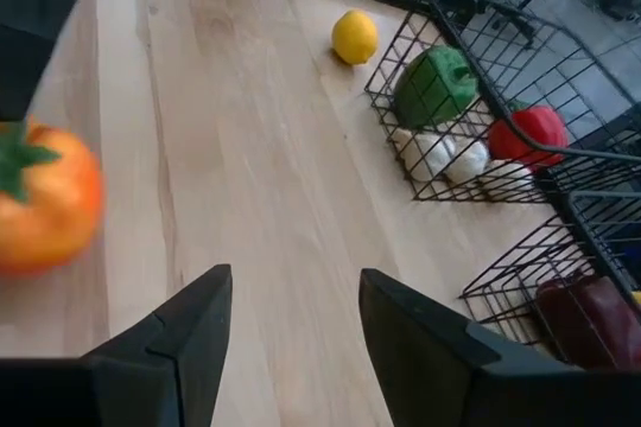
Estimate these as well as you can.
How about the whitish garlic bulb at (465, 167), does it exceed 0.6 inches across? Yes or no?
Yes
